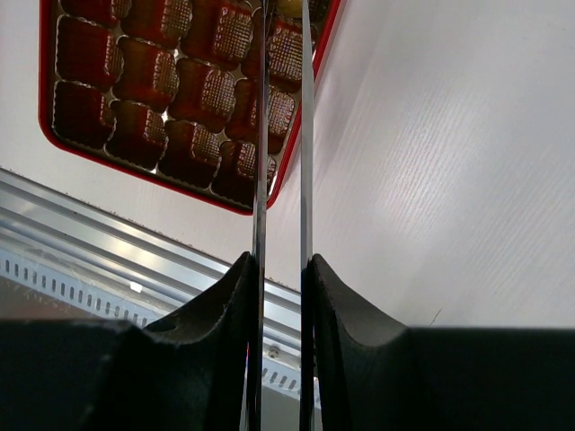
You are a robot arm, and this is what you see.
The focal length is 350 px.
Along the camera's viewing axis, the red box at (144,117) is 0.287 m out.
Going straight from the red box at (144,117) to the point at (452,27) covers 0.241 m.
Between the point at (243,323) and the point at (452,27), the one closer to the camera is the point at (243,323).
